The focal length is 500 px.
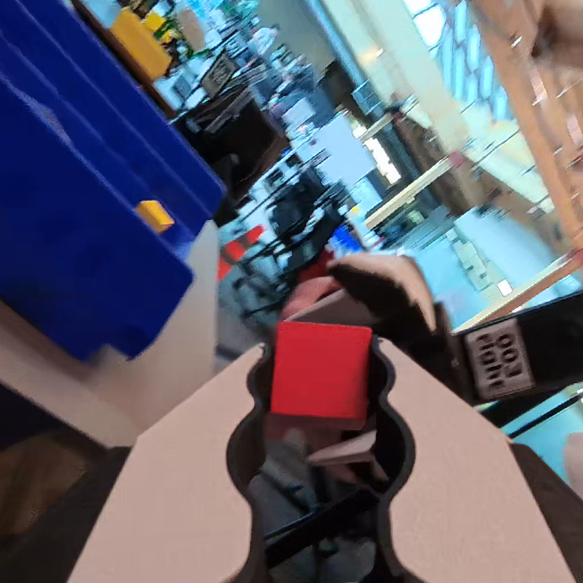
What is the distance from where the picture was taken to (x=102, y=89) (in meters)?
0.46

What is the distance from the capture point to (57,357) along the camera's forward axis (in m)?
0.31

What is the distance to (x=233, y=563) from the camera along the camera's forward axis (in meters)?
0.07

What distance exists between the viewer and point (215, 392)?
10.7 cm

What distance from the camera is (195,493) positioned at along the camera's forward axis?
3.11 inches

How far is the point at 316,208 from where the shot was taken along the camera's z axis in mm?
4640

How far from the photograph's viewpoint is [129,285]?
0.30 metres

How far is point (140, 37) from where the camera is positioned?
2769mm
